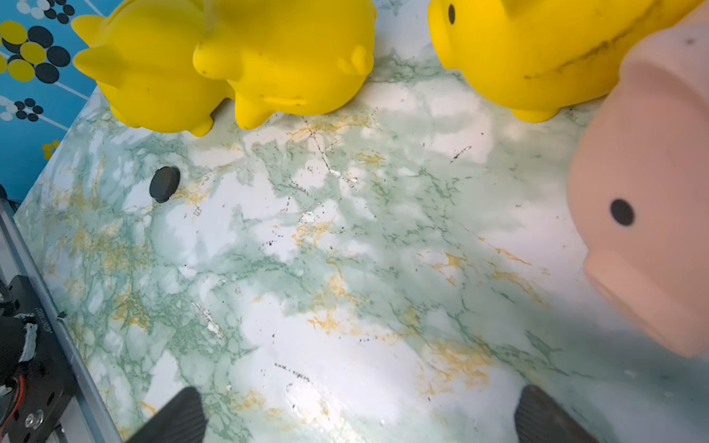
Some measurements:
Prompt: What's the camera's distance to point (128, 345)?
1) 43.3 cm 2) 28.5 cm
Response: 2)

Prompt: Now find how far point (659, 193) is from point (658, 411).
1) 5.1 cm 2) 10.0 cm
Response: 2)

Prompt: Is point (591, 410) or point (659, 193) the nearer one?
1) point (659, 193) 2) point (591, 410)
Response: 1)

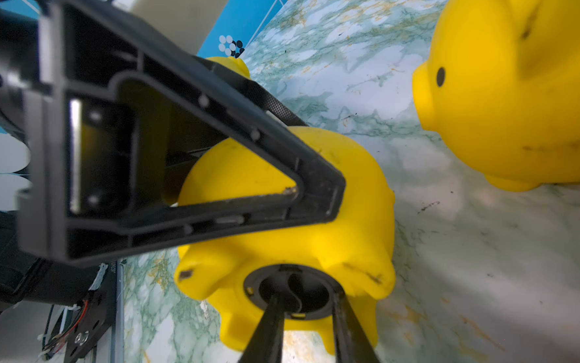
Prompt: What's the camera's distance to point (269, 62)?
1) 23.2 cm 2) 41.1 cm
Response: 2)

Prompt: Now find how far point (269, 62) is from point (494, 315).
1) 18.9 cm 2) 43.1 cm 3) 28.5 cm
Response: 2)

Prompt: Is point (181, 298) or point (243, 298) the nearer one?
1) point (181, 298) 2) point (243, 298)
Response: 2)

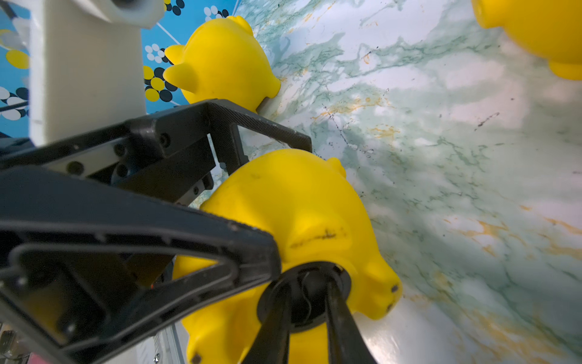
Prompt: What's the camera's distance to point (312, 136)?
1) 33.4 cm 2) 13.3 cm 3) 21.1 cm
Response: 3)

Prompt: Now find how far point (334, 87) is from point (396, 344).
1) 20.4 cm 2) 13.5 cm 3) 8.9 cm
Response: 1)

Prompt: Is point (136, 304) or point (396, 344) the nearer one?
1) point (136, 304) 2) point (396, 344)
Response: 1)

